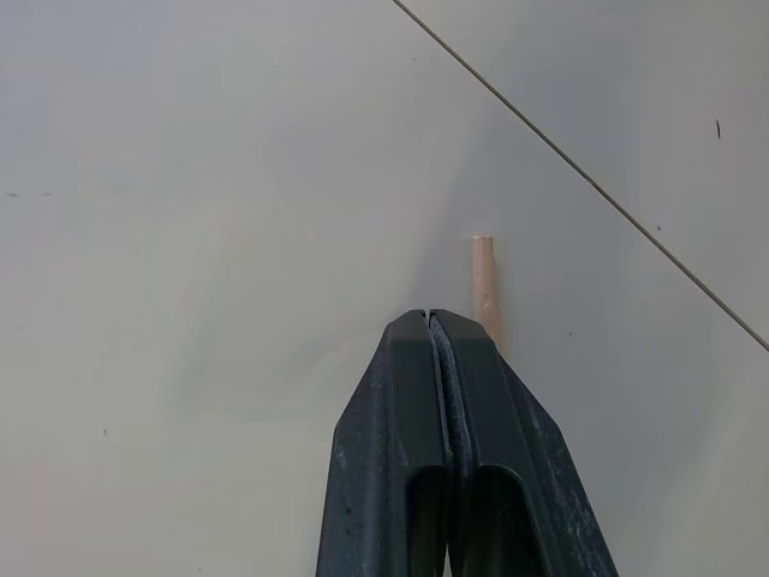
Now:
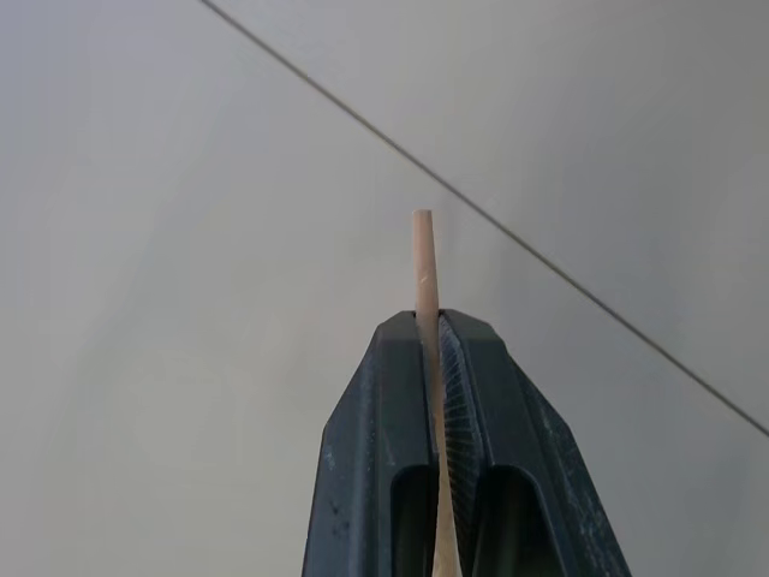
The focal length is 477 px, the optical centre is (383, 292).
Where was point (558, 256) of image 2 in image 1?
[476, 56]
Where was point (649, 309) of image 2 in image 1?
[577, 126]
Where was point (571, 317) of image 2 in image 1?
[489, 131]
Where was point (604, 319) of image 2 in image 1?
[527, 135]
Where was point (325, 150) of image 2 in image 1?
out of view
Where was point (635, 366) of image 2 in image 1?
[558, 190]
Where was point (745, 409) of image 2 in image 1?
[669, 240]
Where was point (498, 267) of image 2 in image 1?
[403, 64]
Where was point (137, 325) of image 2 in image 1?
out of view
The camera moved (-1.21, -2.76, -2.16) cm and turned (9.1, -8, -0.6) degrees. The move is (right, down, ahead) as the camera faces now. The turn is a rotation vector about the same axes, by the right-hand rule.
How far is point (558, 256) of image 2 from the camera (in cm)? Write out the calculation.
Same point in image 1: (476, 56)
Lens distortion: small
Without the rotation = (476, 56) rotated by (-9.1, 8, 0.6) degrees = (541, 139)
Parallax in y = 139 − 256 = -117 px
Pixels from centre = 139 − 292 = -153 px
Depth = (focal length × move down − pixels from centre × move ahead) / parallax = (477 × (-2.76) − (-153) × (-2.16)) / (-117) = (-1316.52 − 330.48) / (-117) = -1647 / (-117) = 14.1 cm
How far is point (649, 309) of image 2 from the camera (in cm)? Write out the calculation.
Same point in image 1: (577, 126)
Lens distortion: small
Without the rotation = (577, 126) rotated by (-9.1, 8, 0.6) degrees = (651, 201)
Parallax in y = 201 − 309 = -108 px
Pixels from centre = 201 − 292 = -91 px
Depth = (focal length × move down − pixels from centre × move ahead) / parallax = (477 × (-2.76) − (-91) × (-2.16)) / (-108) = (-1316.52 − 196.56) / (-108) = -1513.08 / (-108) = 14.0 cm
